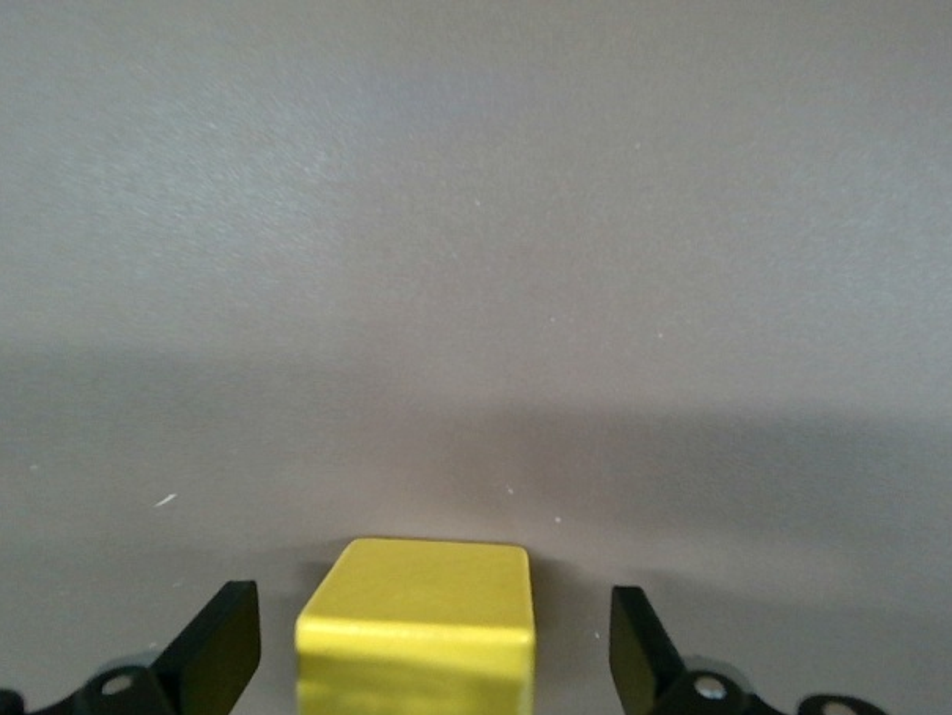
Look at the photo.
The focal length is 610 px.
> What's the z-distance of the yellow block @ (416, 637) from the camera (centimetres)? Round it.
13 centimetres.
